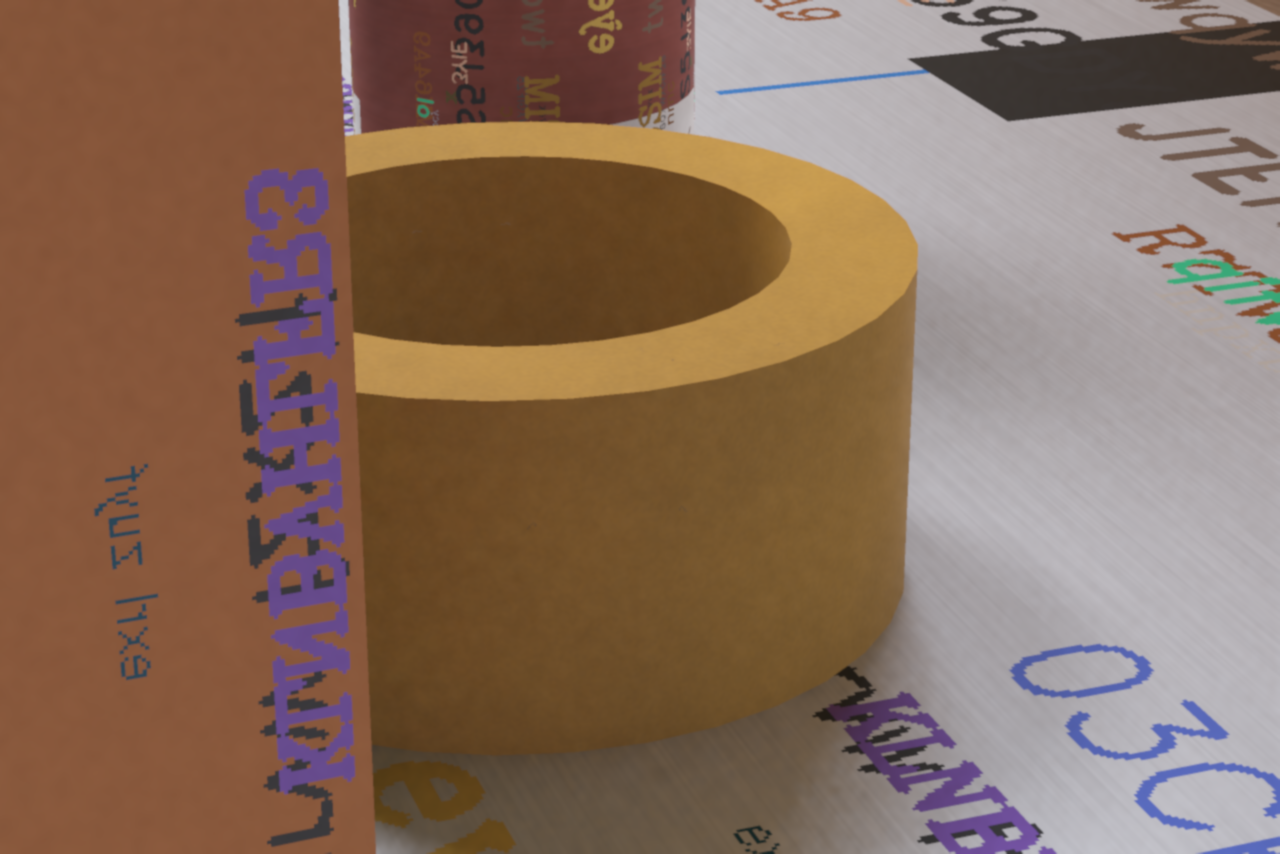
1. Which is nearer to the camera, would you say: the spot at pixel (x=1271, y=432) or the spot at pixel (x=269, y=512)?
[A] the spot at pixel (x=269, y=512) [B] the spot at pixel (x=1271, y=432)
A
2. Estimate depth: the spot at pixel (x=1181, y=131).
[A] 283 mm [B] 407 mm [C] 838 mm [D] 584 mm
D
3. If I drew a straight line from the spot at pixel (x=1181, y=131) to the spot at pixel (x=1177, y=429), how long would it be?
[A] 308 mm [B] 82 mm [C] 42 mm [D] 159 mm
D
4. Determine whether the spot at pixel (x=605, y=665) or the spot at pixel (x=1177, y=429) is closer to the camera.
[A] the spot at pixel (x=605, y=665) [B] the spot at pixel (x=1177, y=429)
A
